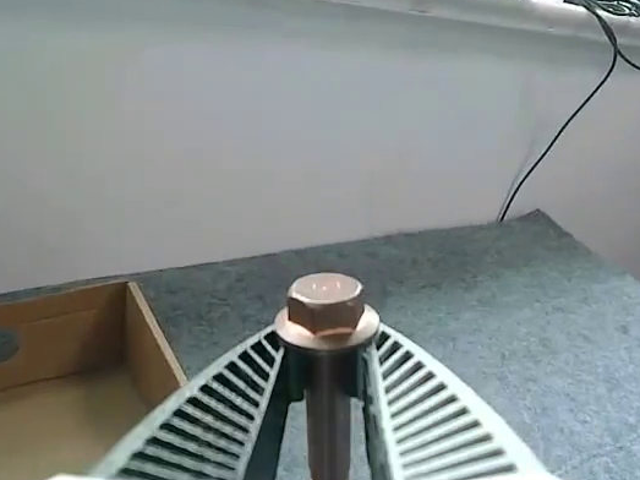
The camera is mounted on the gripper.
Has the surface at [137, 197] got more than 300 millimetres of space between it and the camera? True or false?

True.

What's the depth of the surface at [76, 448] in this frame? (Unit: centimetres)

Around 31 centimetres.

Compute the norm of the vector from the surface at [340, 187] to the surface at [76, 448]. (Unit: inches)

Somewhere around 13 inches.

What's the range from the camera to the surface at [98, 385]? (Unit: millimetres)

349 millimetres, roughly.

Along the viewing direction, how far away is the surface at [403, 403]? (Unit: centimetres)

Its depth is about 9 centimetres.

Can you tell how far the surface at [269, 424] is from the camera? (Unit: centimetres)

10 centimetres or so.

